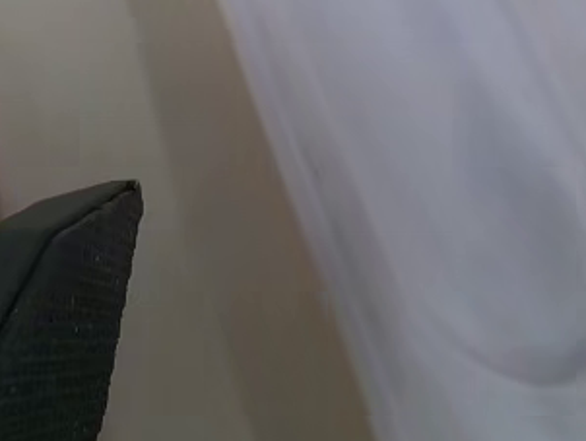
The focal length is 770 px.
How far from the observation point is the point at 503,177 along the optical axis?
155mm

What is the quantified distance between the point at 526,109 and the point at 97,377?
0.113m

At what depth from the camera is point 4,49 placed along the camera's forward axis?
13.9 centimetres

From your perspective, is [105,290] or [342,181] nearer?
[105,290]

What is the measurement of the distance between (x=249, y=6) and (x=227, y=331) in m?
0.068

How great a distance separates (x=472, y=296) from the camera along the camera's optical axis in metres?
0.143

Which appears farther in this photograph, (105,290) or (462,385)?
(462,385)

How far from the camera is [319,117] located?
14.8cm

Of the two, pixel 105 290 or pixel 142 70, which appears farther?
pixel 142 70

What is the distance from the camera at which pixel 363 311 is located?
0.444 feet

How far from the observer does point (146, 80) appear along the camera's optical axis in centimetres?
14.3

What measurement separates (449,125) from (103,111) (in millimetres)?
69

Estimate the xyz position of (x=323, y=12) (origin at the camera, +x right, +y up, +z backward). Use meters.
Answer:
(0.006, 0.044, -0.158)

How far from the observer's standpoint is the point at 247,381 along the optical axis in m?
0.126

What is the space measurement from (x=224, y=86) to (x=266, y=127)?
12 mm

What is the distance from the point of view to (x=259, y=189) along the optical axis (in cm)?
13.9

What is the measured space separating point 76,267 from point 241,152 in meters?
0.064

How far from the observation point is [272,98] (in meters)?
0.148

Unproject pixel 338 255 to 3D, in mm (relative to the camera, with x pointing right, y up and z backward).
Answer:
(8, -6, -138)

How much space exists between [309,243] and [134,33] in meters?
0.053

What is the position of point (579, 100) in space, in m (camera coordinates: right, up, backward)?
(0.065, 0.027, -0.169)
